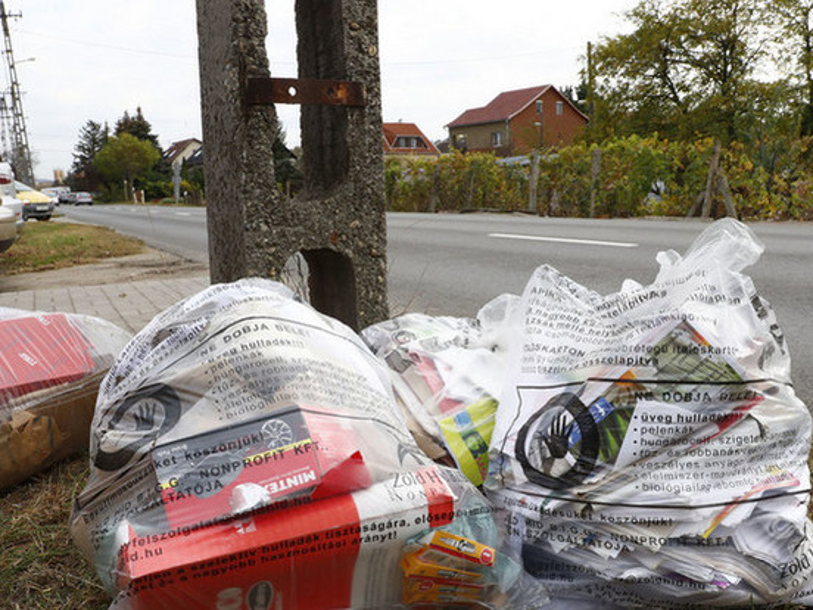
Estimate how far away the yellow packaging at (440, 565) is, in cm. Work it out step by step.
Endpoints: (400, 567), (481, 572)
Real span ≈ 13.5 cm
Apparent span = √((481 − 400)² + (572 − 567)²) = 81 px
Focal length ≈ 700 px
Depth = focal length × real span ÷ apparent span = 700 × 13.5 ÷ 81 = 116.7 cm
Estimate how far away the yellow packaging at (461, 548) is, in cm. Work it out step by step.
Endpoints: (430, 537), (494, 558)
Real span ≈ 11.4 cm
Apparent span = √((494 − 430)² + (558 − 537)²) = 67 px
Depth = focal length × real span ÷ apparent span = 700 × 11.4 ÷ 67 = 119.1 cm
